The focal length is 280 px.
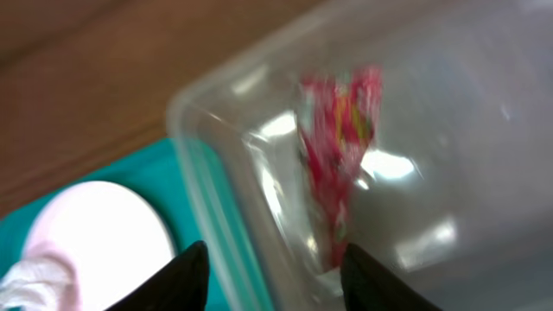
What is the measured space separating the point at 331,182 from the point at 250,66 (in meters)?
0.115

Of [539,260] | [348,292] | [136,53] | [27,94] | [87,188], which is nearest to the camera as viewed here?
[348,292]

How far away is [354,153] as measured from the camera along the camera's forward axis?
0.236 meters

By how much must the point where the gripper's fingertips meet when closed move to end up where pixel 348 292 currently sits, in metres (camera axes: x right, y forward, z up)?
(0.023, -0.008, -0.008)

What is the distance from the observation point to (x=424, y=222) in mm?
222

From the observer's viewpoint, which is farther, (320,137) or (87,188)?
(87,188)

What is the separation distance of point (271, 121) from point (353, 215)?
0.109 m

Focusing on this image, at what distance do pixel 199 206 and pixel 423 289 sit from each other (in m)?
0.203

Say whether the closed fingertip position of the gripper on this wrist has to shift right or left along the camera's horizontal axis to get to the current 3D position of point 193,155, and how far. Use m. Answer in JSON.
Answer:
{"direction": "left", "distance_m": 0.076}

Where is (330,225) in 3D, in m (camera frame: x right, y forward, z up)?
(0.047, 0.236, -0.060)

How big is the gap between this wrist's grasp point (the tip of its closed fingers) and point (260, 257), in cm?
16.5

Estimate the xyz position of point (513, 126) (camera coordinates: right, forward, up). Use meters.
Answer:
(0.185, 0.214, 0.021)

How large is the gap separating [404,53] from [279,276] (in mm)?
220

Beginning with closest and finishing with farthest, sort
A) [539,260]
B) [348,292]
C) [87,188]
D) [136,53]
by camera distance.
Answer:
[348,292] → [539,260] → [87,188] → [136,53]

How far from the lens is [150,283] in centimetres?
6.5

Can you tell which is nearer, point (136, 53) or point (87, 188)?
point (87, 188)

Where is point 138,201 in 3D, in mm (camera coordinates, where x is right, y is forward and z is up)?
(-130, 268, -46)

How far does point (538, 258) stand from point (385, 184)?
0.116 m

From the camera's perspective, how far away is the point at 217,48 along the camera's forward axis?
28.9 cm

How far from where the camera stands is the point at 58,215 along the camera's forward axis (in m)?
0.300

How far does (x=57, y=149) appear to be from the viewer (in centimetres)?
32.7

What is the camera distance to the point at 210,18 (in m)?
0.294

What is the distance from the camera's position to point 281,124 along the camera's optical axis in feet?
0.842

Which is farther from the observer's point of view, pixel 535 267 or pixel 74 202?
pixel 74 202

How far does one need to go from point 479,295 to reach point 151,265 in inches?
10.95

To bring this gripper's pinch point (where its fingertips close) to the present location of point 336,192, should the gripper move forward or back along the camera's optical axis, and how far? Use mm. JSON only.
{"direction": "forward", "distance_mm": 141}

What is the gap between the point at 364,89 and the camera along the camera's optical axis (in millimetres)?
241
